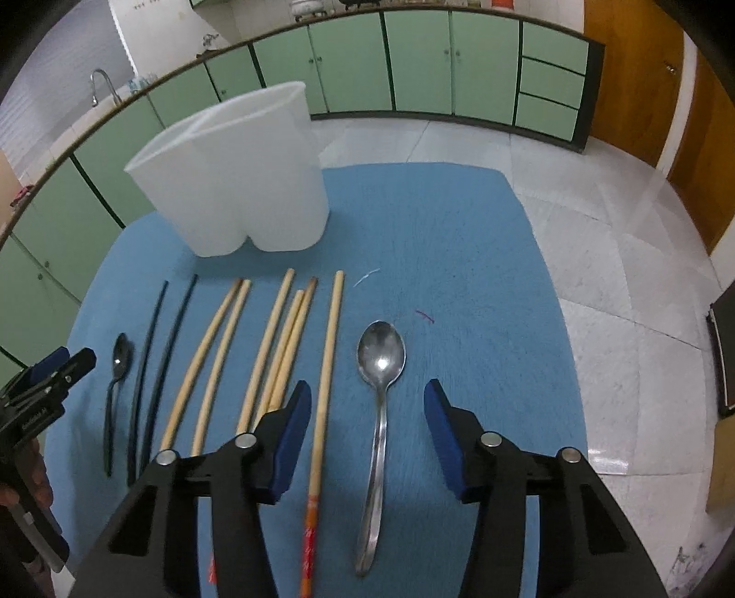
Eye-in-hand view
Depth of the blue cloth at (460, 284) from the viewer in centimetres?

18.6 cm

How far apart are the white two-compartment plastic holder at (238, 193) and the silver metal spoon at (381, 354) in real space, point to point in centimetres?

14.6 cm

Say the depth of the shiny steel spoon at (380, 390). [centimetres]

15.3 cm

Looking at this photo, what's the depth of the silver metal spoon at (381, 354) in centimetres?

15.8 cm

